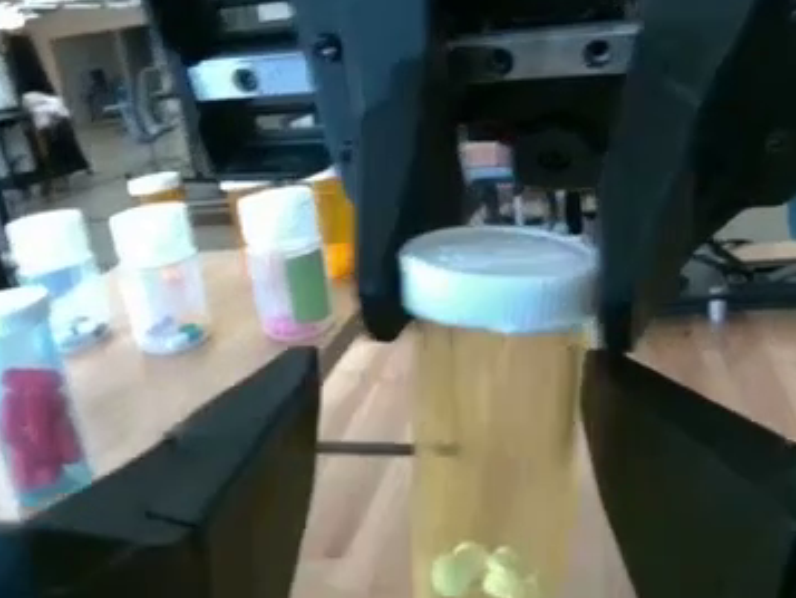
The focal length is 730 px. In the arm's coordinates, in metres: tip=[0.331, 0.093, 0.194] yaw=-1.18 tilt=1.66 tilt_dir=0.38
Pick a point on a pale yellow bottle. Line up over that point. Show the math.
Pale yellow bottle: at (496, 277)
Spot straight below the gripper: (465, 384)
Gap right in the picture ~ 0.005 m
Gap up in the picture ~ -0.014 m (measured parallel to the ground, though from here the point appears above the landing spot)
Picture right, in the arm's axes = (cos(yaw), sin(yaw)) = (cos(-1.18), sin(-1.18)) = (0.381, -0.925)
Picture up, in the arm's axes = (-sin(yaw), cos(yaw)) = (0.925, 0.381)
Move = gap right * picture right + gap up * picture up = 0.005 * (0.381, -0.925) + (-0.014) * (0.925, 0.381) = (-0.011, -0.010) m
New position = tip + move = (0.331, 0.093) + (-0.011, -0.010) = (0.320, 0.083) m
Length of the move = sqrt((-0.011)**2 + (-0.010)**2) = 0.015 m
Lined up before moving (within 0.02 m)? 0.015 < 0.02, so yes
